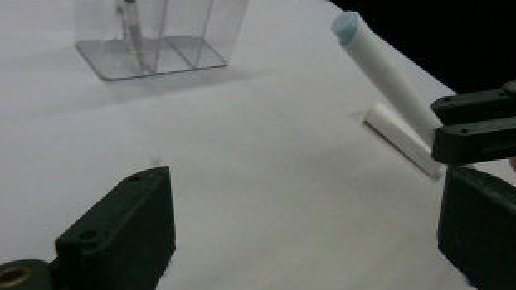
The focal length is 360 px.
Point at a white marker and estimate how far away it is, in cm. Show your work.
Location: (362, 45)
Edges: (378, 87), (401, 67)
Size in pixels = sqrt((401 - 378)**2 + (87 - 67)**2) = 30 px
Actual size ~ 1.3 cm
Depth = focal length * actual size / size in pixels = 360 * 1.3 / 30 = 15.6 cm
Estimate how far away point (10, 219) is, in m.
0.18
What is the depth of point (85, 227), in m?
0.07
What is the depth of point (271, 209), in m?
0.24
